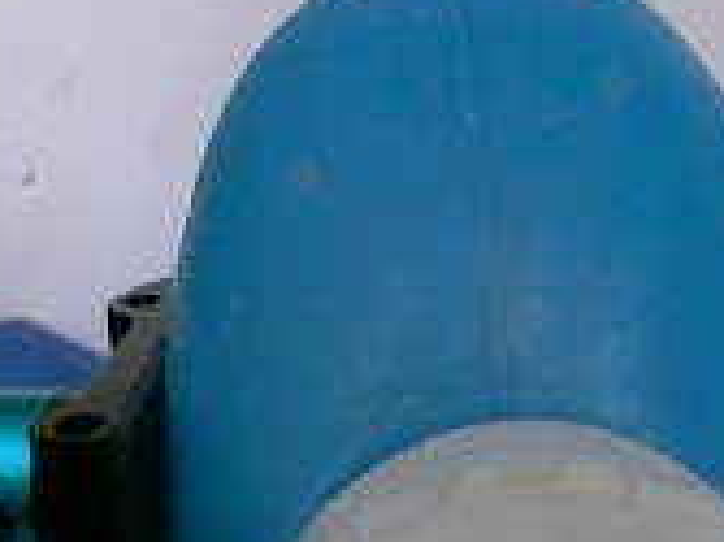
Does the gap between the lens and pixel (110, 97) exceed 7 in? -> Yes
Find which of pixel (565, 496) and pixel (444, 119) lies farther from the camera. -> pixel (444, 119)
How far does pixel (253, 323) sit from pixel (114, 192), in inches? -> 14.2
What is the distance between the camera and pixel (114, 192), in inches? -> 17.0
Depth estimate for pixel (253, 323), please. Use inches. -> 3.4
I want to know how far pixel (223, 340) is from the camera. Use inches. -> 3.5
